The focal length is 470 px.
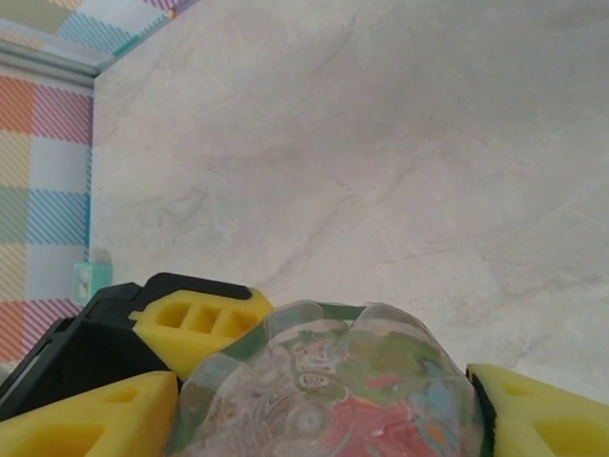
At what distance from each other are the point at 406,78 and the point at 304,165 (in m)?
0.116

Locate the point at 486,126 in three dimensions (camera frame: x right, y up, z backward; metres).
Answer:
(0.118, 0.066, -0.298)

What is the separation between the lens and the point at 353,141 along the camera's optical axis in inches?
14.73

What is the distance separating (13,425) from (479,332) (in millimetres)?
275

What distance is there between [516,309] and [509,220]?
0.054 meters

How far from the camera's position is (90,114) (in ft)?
2.657

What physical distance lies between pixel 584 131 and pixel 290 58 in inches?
10.40

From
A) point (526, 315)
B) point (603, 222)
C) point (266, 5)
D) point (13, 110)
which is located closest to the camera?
point (603, 222)

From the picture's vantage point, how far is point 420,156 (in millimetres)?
330

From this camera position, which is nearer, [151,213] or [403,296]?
[403,296]

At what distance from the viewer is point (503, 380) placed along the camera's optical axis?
0.083m

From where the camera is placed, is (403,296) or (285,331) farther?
(403,296)

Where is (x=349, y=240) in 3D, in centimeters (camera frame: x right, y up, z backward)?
(3.6, -0.9, -37.1)

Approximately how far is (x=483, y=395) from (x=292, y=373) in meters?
0.033

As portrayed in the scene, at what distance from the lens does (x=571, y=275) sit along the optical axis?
260mm

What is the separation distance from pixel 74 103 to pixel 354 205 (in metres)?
0.636

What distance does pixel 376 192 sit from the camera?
356 millimetres

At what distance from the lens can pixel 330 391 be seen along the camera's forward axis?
0.079 metres

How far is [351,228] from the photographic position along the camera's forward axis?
37.1 cm

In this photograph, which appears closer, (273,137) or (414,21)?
(414,21)

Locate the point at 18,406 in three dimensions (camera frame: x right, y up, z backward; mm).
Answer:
(-82, -51, -134)

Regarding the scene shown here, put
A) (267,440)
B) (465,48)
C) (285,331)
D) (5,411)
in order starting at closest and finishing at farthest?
(267,440) → (285,331) → (5,411) → (465,48)

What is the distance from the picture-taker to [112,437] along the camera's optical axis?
0.067m
